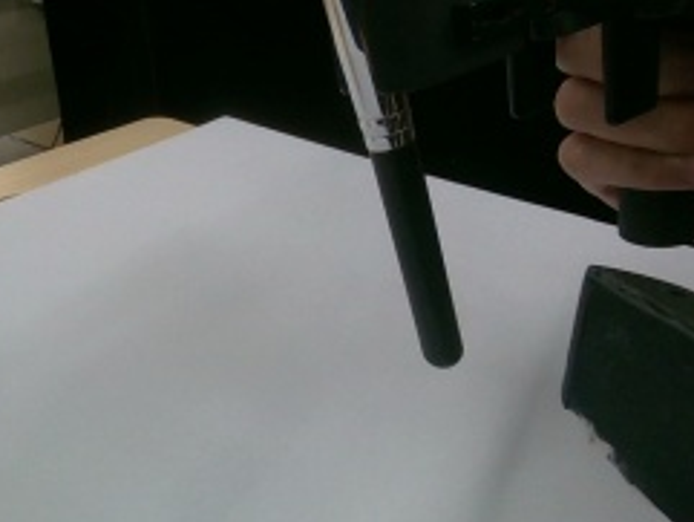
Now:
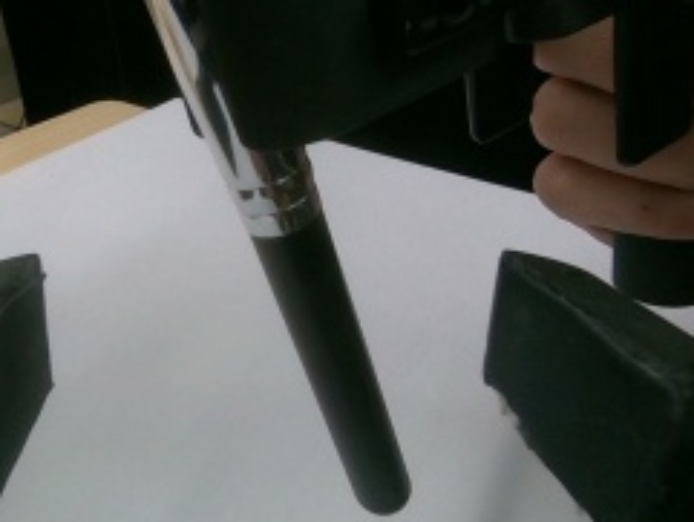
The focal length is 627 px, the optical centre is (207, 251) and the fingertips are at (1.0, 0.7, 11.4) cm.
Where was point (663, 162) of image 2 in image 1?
[643, 131]
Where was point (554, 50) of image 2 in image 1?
[568, 54]
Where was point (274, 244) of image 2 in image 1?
[385, 156]
